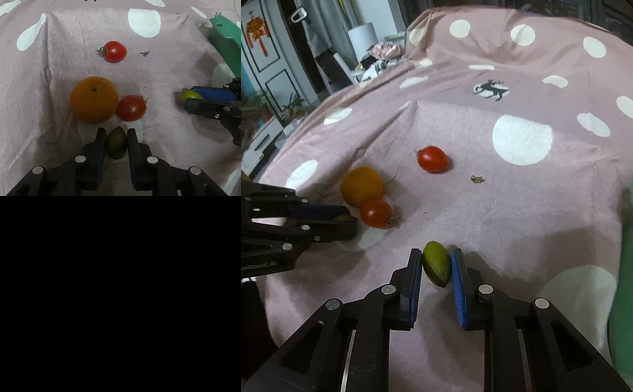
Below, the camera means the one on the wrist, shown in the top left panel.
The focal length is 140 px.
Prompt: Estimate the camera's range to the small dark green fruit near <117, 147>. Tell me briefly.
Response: The camera is 4.3in from the small dark green fruit near <117, 147>.

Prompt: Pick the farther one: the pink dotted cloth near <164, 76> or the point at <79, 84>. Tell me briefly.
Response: I think the pink dotted cloth near <164, 76>.

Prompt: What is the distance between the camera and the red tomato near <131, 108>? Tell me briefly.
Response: 5.0in from the camera.

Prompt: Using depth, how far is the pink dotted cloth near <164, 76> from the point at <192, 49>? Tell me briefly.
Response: Estimated: 3.5in.

